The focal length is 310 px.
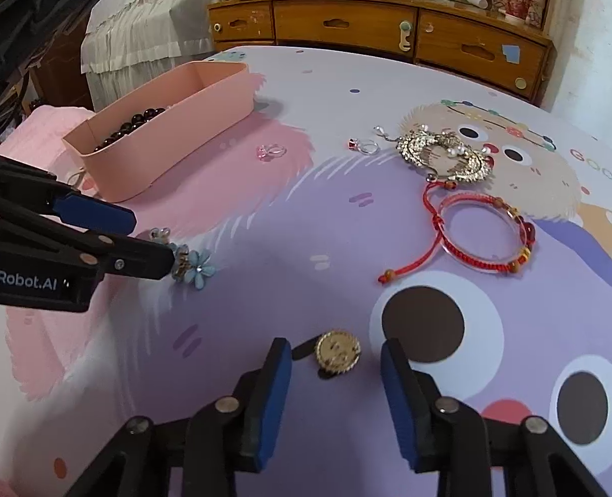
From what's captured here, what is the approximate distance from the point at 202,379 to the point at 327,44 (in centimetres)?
98.8

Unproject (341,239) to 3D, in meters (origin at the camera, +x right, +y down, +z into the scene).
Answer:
(0.019, -0.005, 0.167)

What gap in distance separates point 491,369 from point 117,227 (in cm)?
22.3

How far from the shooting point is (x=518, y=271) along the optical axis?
0.142 meters

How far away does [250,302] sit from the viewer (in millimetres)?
148

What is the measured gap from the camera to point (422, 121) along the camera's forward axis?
0.807 feet

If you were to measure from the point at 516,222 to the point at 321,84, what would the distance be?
25.6cm

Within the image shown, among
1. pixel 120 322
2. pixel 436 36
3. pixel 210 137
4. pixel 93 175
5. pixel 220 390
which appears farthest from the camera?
pixel 436 36

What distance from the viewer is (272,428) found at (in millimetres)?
75

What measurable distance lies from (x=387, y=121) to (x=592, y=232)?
0.195 m

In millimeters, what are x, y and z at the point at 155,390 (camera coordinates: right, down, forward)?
(-74, 66, 122)

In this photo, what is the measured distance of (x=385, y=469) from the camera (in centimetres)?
9.4

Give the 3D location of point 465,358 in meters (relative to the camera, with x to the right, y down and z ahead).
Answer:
(0.071, 0.049, 0.118)

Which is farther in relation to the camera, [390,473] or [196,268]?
[196,268]

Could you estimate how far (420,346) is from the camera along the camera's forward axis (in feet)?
0.410

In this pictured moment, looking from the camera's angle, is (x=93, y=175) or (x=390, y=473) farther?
(x=93, y=175)

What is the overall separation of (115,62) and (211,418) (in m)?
1.946

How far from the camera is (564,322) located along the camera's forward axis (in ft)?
0.389

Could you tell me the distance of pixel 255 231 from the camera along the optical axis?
177 mm

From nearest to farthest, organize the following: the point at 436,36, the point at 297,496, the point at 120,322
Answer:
the point at 297,496, the point at 120,322, the point at 436,36

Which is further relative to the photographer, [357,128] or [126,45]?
[126,45]

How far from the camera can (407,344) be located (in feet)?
0.414

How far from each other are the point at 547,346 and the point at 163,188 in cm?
27.1
